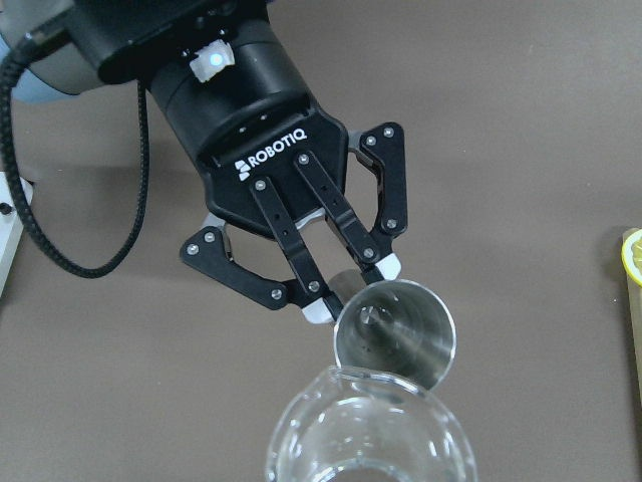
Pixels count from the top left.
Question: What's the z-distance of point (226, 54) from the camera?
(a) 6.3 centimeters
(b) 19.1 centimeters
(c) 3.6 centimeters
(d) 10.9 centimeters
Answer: b

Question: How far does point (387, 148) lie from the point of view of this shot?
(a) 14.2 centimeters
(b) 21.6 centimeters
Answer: b

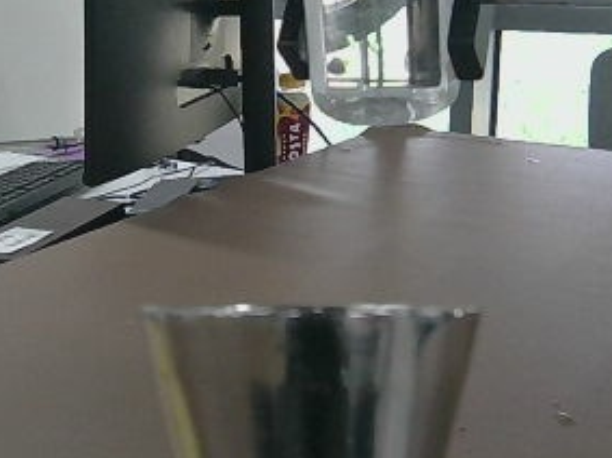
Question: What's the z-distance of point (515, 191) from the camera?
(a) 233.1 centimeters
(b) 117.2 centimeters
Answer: b

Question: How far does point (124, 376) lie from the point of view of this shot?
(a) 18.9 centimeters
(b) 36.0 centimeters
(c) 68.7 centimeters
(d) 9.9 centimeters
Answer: c

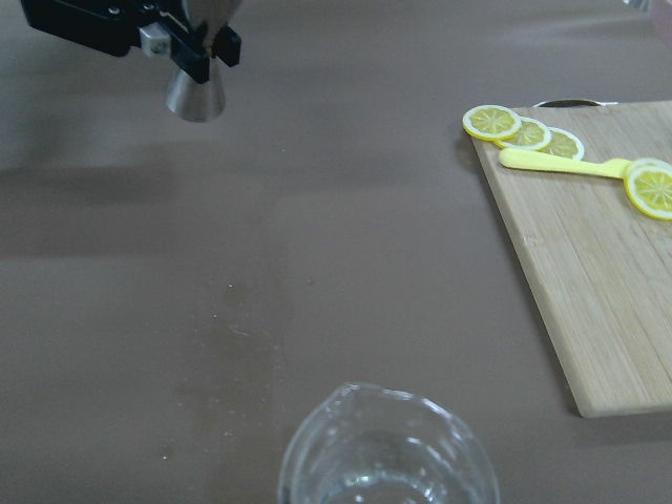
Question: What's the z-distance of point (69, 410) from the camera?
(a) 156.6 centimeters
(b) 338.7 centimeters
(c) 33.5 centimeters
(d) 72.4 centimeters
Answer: c

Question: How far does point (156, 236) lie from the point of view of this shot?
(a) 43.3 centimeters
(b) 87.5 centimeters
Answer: a

